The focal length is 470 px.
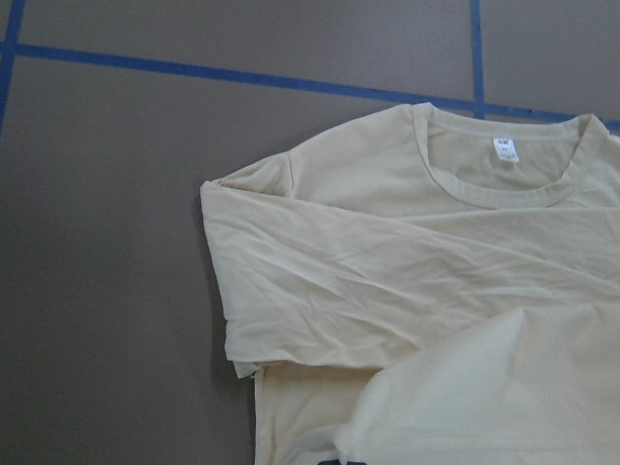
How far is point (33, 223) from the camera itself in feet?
1.166

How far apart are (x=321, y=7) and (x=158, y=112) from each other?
17.7 cm

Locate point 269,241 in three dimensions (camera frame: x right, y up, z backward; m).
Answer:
(-0.032, -0.007, -0.373)

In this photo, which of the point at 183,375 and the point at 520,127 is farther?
the point at 520,127

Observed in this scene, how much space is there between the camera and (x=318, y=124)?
0.409 m

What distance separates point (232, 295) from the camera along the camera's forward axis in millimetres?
359

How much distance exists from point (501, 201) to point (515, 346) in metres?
0.125

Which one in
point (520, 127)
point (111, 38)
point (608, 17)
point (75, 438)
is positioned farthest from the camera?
point (608, 17)

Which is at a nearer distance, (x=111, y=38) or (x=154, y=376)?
(x=154, y=376)

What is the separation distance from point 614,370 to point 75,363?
0.431 m

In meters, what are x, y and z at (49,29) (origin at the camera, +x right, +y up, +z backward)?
(-0.214, 0.166, -0.386)

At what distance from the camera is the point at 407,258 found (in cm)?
39.1

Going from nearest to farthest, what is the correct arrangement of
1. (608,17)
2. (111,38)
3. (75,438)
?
(75,438), (111,38), (608,17)

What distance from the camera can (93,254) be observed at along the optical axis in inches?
14.11

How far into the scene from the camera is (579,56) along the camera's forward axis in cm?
46.4

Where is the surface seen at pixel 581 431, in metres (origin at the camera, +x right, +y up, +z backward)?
(0.213, -0.156, -0.367)

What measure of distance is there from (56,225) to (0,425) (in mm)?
146

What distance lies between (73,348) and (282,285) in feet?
0.525

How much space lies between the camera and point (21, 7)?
0.385 meters

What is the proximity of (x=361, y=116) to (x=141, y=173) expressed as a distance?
0.632ft

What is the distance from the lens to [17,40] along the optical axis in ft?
1.245

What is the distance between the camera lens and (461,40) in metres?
0.447

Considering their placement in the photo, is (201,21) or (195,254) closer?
(195,254)
